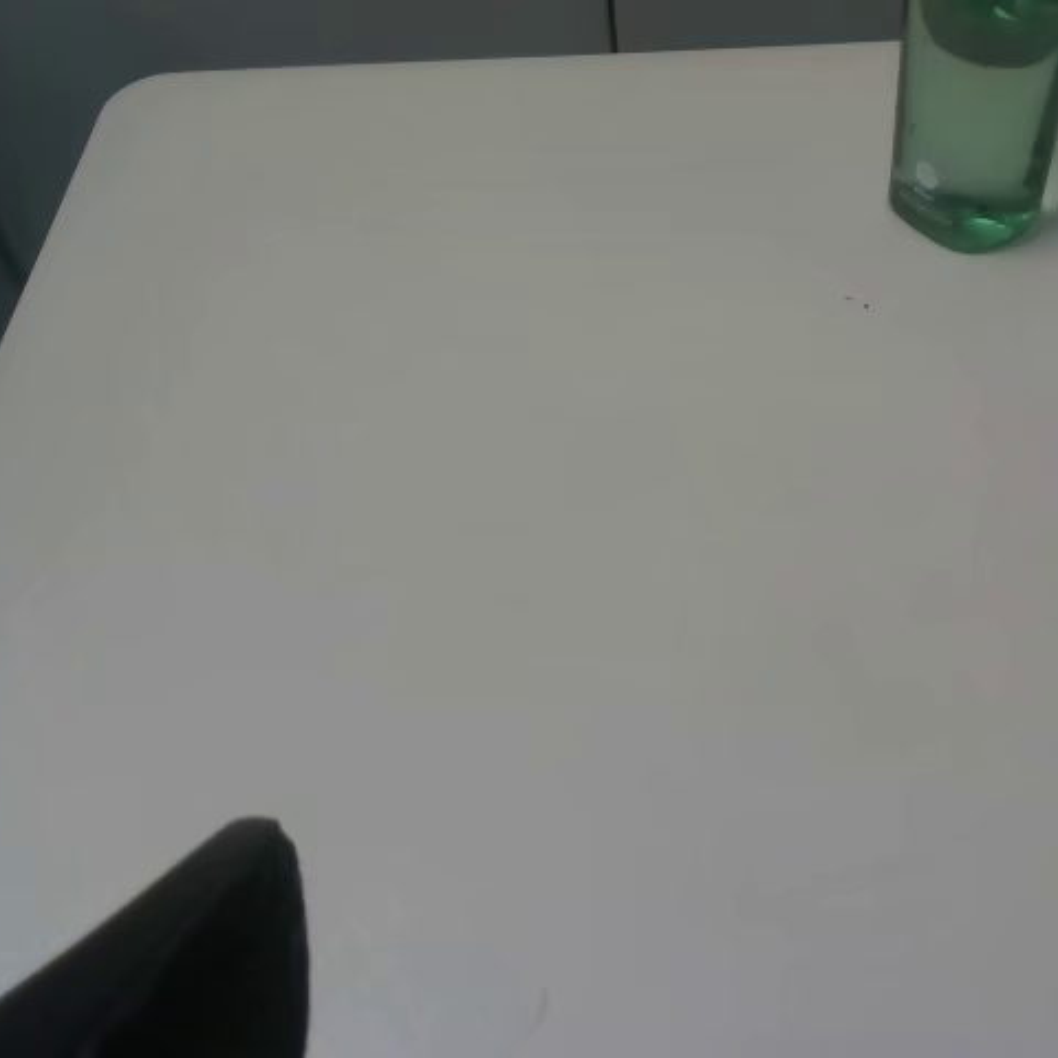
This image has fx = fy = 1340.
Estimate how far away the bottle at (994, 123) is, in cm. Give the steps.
Actual size ≈ 6.3 cm
Endpoints: (898, 116), (1056, 129)
Size in the image = √((1056 - 898)² + (129 - 116)²) = 159 px
Distance from the camera = focal length × actual size / size in the image = 1340 × 6.3 / 159 = 53.1 cm
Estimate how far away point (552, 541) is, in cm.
48.1
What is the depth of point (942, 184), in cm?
56.1
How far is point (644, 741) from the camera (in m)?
0.428
